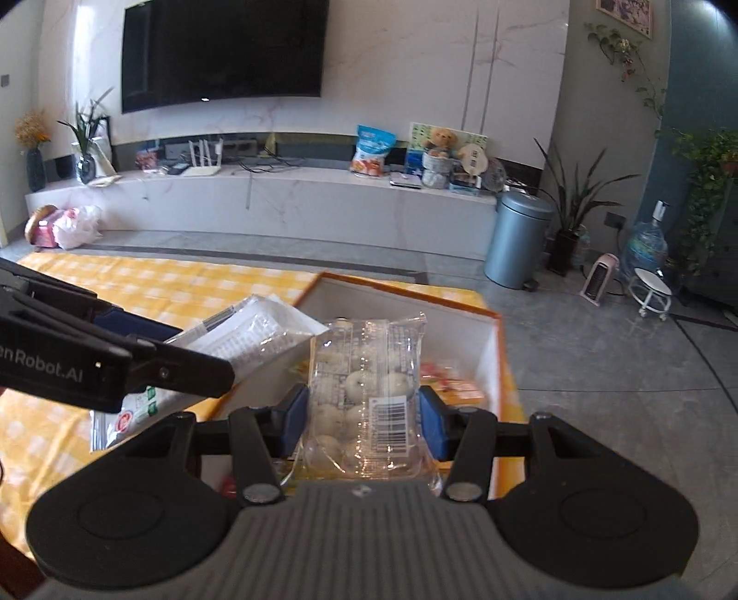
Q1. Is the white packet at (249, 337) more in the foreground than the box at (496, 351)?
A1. Yes

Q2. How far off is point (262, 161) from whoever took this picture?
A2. 1.66 metres

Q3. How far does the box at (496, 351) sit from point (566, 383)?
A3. 0.89 metres

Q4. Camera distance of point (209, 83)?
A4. 1.32 metres

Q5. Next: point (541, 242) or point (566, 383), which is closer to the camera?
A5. Point (566, 383)

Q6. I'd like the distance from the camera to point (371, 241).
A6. 1.63 metres

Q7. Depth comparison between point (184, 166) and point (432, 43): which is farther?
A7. Point (184, 166)

